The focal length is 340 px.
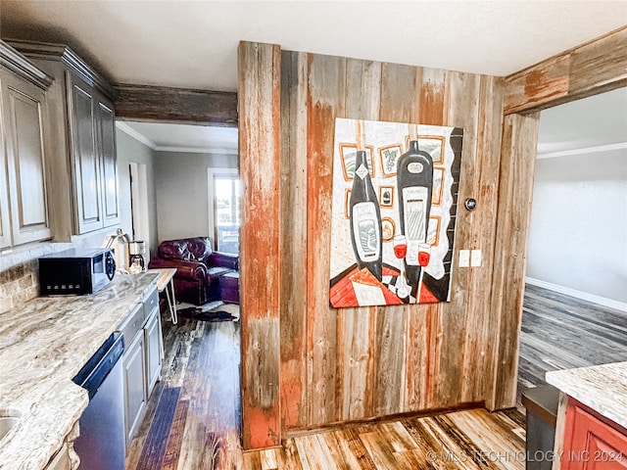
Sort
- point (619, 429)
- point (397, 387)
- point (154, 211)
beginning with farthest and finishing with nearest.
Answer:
point (154, 211) > point (397, 387) > point (619, 429)

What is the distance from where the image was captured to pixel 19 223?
4.92 feet

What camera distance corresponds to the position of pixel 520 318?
8.11 feet

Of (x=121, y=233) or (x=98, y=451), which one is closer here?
(x=98, y=451)

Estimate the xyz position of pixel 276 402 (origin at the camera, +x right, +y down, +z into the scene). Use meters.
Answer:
(-0.23, 1.03, 2.06)

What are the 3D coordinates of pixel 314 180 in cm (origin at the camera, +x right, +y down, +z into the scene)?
(1, -33, 206)

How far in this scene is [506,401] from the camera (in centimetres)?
248

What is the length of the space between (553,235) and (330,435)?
562cm

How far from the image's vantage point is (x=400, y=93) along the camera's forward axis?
84.0 inches

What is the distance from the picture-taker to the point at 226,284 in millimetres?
4930

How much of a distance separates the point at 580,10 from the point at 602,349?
3.50 m

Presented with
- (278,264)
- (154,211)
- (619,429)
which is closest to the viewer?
(619,429)

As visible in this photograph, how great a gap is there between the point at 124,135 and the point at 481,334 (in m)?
4.35

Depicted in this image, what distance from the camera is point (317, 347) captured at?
7.11 feet

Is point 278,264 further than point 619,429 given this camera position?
Yes

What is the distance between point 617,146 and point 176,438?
21.0 feet

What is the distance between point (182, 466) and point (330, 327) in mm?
1154

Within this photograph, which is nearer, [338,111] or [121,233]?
[338,111]

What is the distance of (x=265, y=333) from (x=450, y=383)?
4.71 ft

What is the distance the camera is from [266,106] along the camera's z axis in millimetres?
1882

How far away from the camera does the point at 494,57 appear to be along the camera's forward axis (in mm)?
1979

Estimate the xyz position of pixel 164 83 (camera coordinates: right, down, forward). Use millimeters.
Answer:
(-1117, -1131, 2508)

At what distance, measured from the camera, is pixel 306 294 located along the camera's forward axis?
6.94 ft
